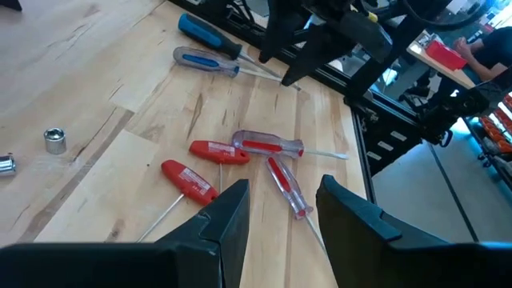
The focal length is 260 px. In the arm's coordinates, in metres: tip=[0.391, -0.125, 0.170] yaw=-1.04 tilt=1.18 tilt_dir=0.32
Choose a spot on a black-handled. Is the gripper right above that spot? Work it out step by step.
Black-handled: at (194, 27)
Going straight down, the gripper lands: below the image
Gap right in the image ≈ -0.072 m
Gap up in the image ≈ 0.406 m
Image right, in the arm's axes = (cos(yaw), sin(yaw)) = (cos(-1.04), sin(-1.04)) = (0.506, -0.862)
Image up, in the arm's axes = (-sin(yaw), cos(yaw)) = (0.862, 0.506)
Move = gap right * image right + gap up * image up = -0.072 * (0.506, -0.862) + 0.406 * (0.862, 0.506) = (0.314, 0.268) m
New position = tip + move = (0.391, -0.125) + (0.314, 0.268) = (0.705, 0.143) m
Distance to move = sqrt(0.314^2 + 0.268^2) = 0.413 m
Lined up (within 0.02 m)? 0.413 >= 0.02, so no
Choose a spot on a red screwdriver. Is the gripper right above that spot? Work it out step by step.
Red screwdriver: at (193, 185)
Going straight down, the gripper lands: below the image
Gap right in the image ≈ -0.010 m
Gap up in the image ≈ 0.101 m
Image right, in the arm's axes = (cos(yaw), sin(yaw)) = (cos(-1.04), sin(-1.04)) = (0.506, -0.862)
Image up, in the arm's axes = (-sin(yaw), cos(yaw)) = (0.862, 0.506)
Move = gap right * image right + gap up * image up = -0.010 * (0.506, -0.862) + 0.101 * (0.862, 0.506) = (0.082, 0.060) m
New position = tip + move = (0.391, -0.125) + (0.082, 0.060) = (0.473, -0.065) m
Distance to move = sqrt(0.082^2 + 0.060^2) = 0.102 m
Lined up (within 0.02 m)? 0.102 >= 0.02, so no
